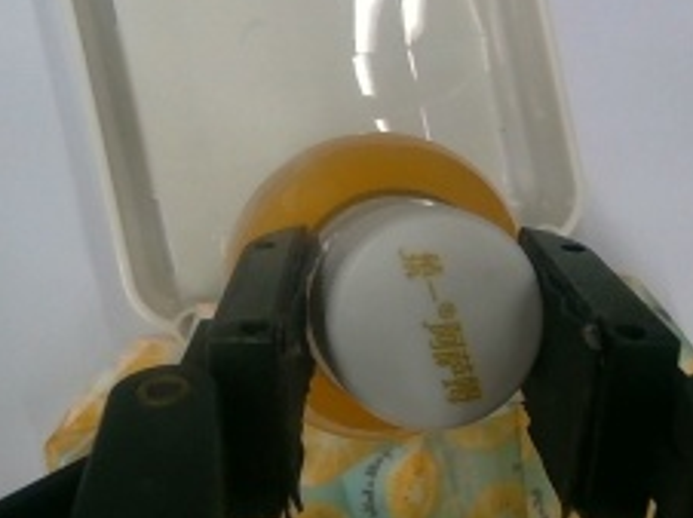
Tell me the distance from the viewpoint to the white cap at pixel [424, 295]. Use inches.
4in
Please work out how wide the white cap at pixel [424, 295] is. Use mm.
32mm
